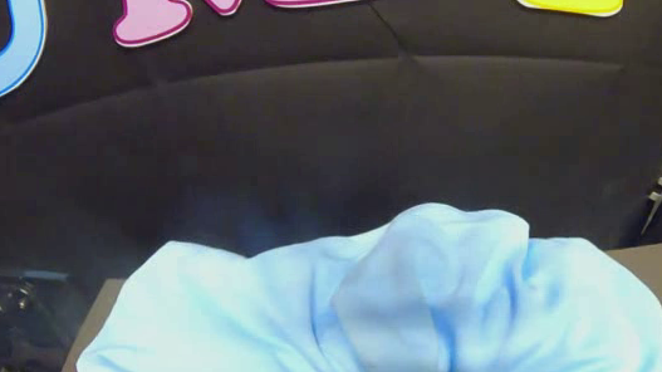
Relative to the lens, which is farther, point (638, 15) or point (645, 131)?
point (645, 131)

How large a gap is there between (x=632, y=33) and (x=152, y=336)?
2.050ft

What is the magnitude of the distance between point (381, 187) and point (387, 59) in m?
0.214

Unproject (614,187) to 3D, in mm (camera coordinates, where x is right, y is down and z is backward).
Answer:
(468, -7, -569)

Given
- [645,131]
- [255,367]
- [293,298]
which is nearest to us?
[255,367]

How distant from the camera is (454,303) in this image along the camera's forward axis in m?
0.161

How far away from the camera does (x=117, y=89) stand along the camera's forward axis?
0.509 m

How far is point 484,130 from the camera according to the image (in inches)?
20.64

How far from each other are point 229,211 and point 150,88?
0.815 feet

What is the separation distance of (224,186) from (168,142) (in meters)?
0.113

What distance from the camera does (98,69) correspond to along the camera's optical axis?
1.603 ft

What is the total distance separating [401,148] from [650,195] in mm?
474

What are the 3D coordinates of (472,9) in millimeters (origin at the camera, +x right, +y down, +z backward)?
(156, -246, -427)

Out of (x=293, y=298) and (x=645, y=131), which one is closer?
(x=293, y=298)

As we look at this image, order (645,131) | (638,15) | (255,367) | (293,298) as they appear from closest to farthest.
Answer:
(255,367) < (293,298) < (638,15) < (645,131)

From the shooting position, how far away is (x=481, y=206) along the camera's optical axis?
60.5cm

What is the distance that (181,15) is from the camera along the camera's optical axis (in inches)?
17.67

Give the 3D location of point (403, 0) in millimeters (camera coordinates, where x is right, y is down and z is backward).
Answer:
(74, -250, -431)

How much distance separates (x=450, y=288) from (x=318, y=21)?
404 millimetres

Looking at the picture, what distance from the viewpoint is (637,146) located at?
514mm

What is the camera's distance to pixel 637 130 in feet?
1.628

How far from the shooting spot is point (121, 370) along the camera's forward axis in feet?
0.544

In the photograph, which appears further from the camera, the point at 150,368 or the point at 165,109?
the point at 165,109
